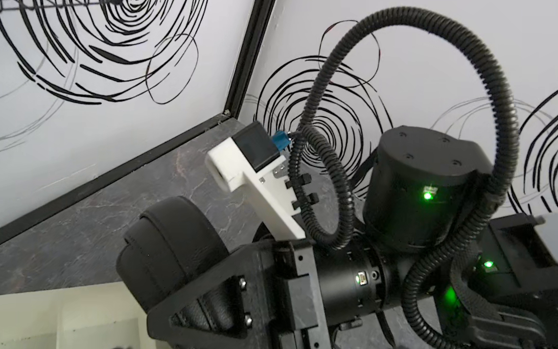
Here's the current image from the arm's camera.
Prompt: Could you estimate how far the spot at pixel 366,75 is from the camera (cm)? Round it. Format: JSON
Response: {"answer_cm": 65}

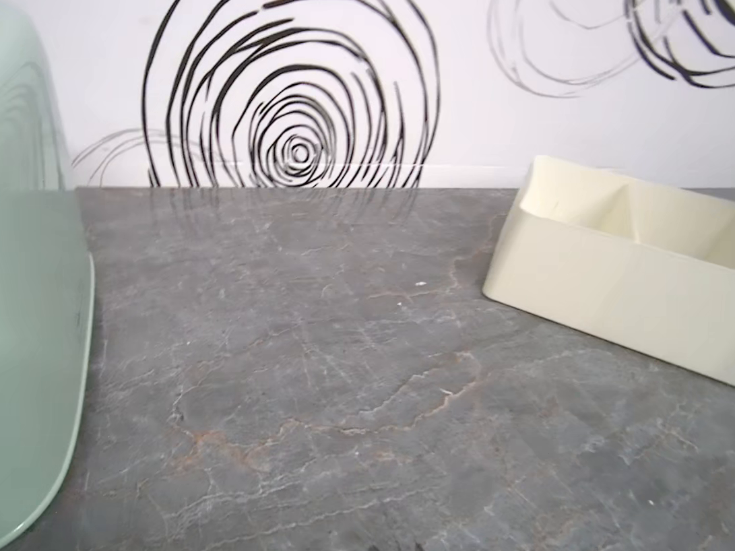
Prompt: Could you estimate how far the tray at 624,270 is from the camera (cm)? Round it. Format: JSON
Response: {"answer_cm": 34}

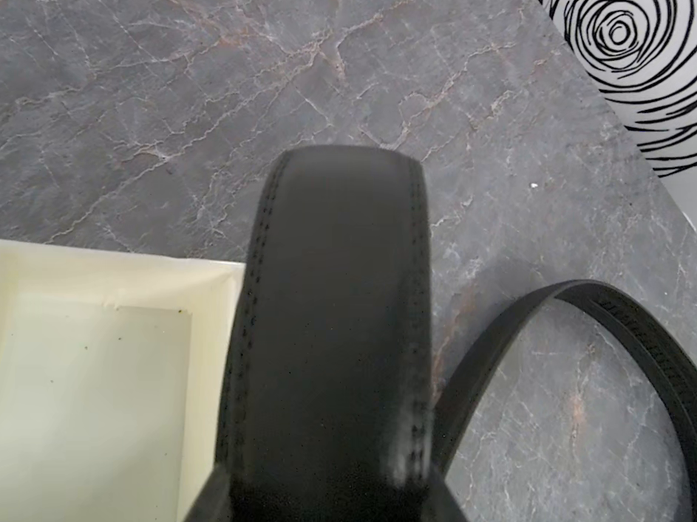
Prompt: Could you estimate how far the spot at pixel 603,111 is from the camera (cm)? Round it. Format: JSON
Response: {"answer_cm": 46}

